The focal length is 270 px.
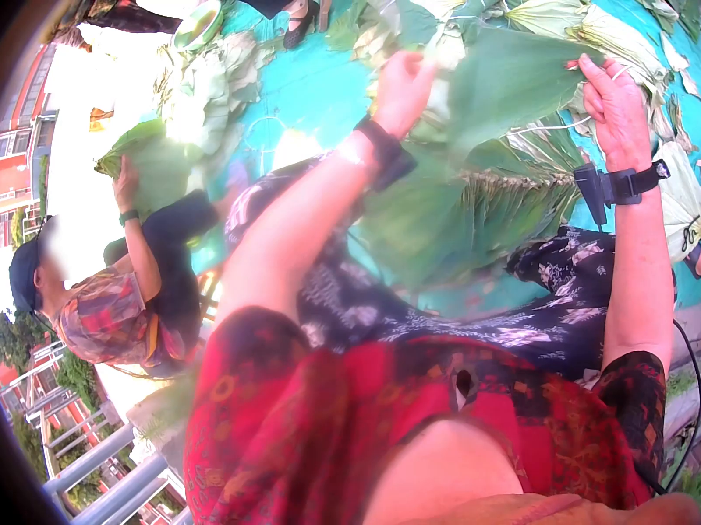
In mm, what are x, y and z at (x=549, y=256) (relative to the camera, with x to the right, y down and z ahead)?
(402, -12, 442)

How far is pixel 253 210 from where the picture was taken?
0.343m

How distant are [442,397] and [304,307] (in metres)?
0.236

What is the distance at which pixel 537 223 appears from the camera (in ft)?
1.733

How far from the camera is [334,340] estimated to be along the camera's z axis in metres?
0.391

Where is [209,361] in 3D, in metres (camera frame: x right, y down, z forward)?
(-0.123, 0.083, 0.198)

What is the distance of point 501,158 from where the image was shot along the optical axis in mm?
499

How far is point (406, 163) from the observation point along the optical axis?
326mm

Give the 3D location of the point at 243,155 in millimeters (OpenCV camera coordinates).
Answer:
(-431, -414, 943)

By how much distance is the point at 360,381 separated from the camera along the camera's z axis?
229mm

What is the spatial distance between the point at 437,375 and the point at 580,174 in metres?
0.258

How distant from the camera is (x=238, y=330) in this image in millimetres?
204

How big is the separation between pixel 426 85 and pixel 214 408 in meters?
0.403

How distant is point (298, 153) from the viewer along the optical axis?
834mm

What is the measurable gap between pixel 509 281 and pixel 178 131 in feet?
5.059

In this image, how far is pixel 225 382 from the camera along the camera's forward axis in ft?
0.580

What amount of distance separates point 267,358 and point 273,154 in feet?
2.797

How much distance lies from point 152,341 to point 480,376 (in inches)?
33.60
